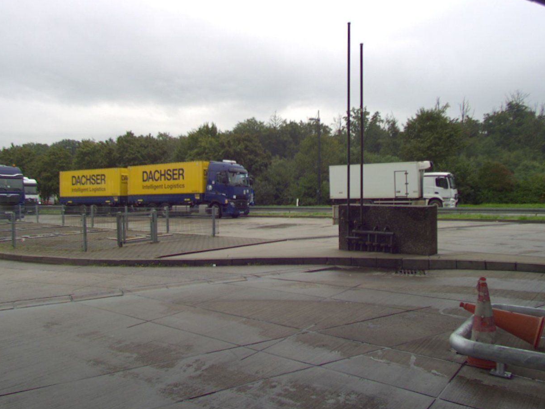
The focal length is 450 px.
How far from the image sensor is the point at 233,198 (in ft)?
99.5

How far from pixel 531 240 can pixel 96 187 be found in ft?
106

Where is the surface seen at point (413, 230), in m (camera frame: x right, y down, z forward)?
(3.03, 0.55, 9.90)

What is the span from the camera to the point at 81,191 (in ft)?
125

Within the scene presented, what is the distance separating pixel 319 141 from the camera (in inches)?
1917

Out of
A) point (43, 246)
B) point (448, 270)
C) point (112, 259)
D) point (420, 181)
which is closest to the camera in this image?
point (448, 270)

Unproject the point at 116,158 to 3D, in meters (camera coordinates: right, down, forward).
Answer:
(-20.73, -5.93, 58.48)

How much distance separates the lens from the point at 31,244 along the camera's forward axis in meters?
12.9

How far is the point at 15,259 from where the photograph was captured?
35.3ft

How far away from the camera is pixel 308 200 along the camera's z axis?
46.5 metres

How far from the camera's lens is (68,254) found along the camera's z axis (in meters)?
10.7

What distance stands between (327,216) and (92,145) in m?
46.1

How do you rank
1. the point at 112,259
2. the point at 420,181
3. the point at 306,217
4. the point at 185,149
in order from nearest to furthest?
the point at 112,259 < the point at 306,217 < the point at 420,181 < the point at 185,149

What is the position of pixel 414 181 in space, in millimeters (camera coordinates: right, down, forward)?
(11171, -1823, 36032)

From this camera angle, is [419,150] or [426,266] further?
[419,150]

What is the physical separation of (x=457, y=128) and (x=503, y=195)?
7.37 meters

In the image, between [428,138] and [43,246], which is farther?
[428,138]

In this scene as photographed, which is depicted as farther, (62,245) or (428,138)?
(428,138)

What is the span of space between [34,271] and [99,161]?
5458cm

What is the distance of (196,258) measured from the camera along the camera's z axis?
976 centimetres

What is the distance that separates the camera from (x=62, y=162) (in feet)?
217

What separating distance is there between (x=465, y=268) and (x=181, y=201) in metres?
25.6

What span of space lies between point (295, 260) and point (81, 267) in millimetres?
4779
